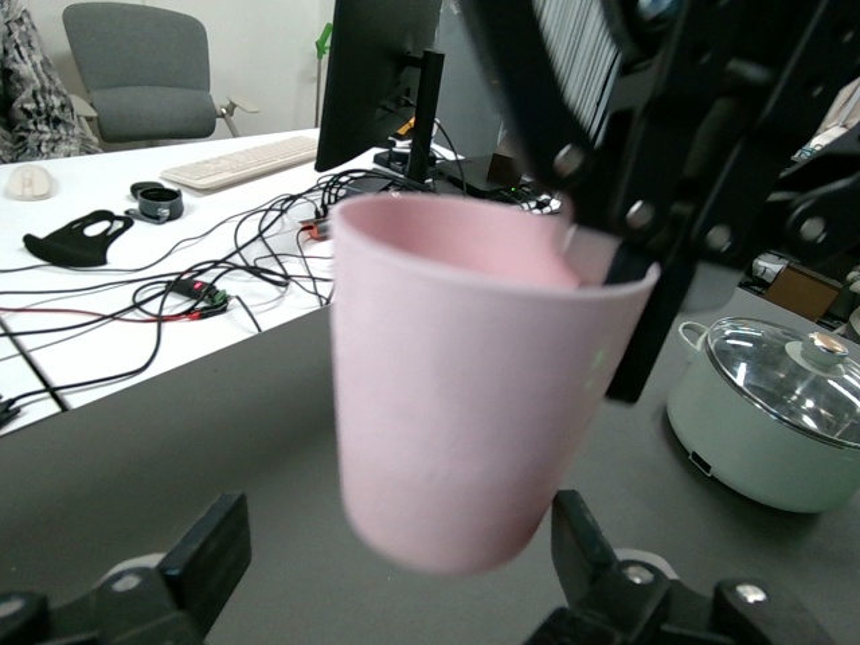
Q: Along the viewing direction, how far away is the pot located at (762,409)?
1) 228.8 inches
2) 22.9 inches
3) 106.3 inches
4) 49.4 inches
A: 2)
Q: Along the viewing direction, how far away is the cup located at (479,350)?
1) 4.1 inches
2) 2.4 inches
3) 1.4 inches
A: 1)
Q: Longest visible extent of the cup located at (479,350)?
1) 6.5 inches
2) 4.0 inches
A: 2)
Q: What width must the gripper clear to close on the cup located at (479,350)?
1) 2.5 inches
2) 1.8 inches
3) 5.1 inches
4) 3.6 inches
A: 1)
